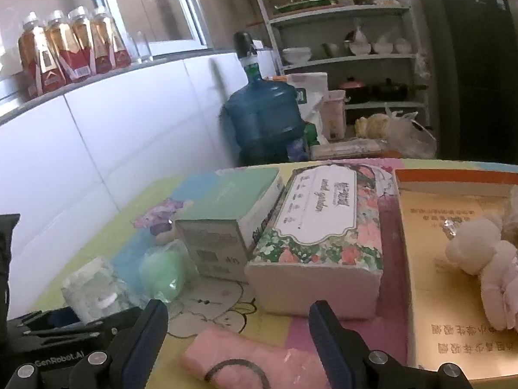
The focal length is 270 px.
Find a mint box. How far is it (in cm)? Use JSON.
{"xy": [228, 220], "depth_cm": 18.9}
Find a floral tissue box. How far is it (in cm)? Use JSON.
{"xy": [319, 236], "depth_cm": 15.7}
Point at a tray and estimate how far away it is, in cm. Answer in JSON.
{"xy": [419, 181], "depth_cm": 23.4}
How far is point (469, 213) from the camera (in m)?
0.194
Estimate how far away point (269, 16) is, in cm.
130.8
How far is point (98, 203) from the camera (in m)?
0.450
